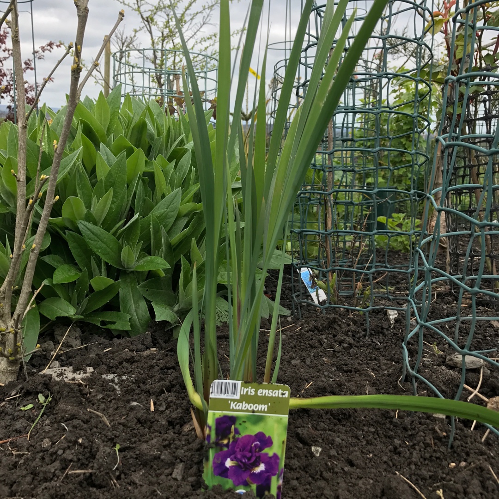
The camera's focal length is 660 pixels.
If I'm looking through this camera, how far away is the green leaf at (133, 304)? 98.6 cm.
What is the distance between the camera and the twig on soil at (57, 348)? 88.7 cm.
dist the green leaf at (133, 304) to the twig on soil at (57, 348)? 14.0 cm.
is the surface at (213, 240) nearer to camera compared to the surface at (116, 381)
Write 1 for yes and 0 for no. 1
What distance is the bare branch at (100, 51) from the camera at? 72.9 cm.
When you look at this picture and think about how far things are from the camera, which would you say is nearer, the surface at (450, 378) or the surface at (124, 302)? The surface at (450, 378).
